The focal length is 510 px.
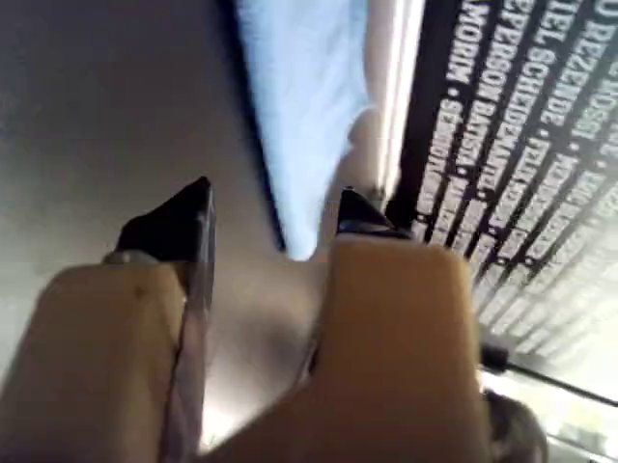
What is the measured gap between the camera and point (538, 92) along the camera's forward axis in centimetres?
62.4

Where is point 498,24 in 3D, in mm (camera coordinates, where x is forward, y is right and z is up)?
(567, 235, 240)

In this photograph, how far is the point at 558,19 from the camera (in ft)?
1.749

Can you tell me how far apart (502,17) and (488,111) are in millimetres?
151

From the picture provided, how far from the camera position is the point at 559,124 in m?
0.655

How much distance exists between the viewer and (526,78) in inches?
24.19

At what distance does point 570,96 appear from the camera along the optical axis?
61.1 centimetres

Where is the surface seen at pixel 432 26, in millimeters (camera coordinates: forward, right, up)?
(604, 171, 253)

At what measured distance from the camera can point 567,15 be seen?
20.72 inches

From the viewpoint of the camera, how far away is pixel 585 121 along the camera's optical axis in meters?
0.633

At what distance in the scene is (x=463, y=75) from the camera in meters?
0.650

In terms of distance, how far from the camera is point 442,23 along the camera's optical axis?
594mm

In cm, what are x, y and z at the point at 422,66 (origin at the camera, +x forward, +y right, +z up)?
(66.3, 17.4, 22.6)
